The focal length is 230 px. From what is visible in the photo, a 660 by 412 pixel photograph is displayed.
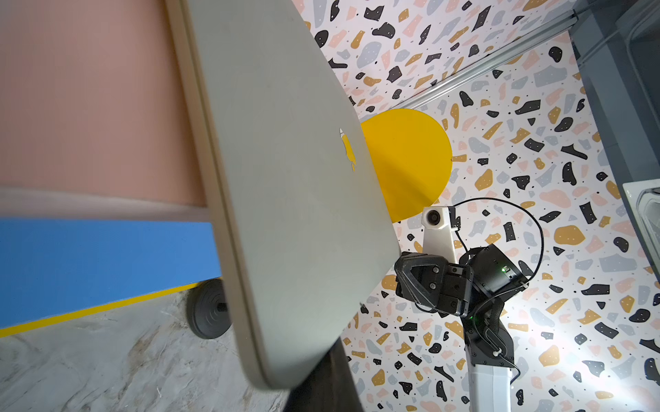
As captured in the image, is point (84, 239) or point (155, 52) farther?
point (84, 239)

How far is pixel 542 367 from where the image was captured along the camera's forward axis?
0.634 metres

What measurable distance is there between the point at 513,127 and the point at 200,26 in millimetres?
817

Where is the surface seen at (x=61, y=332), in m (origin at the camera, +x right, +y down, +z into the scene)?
(-0.348, 0.144, 0.304)

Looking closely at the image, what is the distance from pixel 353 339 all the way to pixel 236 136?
896 mm

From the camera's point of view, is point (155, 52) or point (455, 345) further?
point (455, 345)

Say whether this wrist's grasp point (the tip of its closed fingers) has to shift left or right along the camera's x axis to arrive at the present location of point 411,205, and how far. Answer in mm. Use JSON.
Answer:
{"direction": "right", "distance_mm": 154}

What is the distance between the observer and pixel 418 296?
29.1cm

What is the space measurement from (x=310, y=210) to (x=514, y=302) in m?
0.809

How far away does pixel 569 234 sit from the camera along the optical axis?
1.978 ft

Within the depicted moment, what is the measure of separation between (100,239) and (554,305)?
0.956 meters

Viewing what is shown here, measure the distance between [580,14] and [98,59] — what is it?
3.033 ft

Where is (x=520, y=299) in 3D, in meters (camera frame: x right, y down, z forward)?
(0.547, 0.221, 0.646)

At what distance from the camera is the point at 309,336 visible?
7.2 cm

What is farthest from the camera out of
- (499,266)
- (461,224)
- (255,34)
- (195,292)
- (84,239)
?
(461,224)

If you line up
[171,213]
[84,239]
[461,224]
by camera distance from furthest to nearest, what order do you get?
1. [461,224]
2. [84,239]
3. [171,213]

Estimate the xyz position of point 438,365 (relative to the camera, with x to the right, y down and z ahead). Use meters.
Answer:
(0.360, 0.450, 0.737)

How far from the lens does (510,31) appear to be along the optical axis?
556mm

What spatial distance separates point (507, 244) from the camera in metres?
0.659

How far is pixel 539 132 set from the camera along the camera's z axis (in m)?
0.616

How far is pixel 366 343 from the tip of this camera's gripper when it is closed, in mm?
827

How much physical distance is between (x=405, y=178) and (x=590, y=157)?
0.549m

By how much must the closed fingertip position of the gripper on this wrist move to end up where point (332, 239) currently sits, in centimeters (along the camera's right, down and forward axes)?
(0.3, -3.9, 1.5)

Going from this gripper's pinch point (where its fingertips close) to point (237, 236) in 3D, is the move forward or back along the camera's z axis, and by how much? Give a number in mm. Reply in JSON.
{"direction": "back", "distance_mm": 39}

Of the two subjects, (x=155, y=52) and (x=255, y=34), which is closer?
(x=155, y=52)

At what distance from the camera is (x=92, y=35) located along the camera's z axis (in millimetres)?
49

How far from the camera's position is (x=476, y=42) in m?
0.557
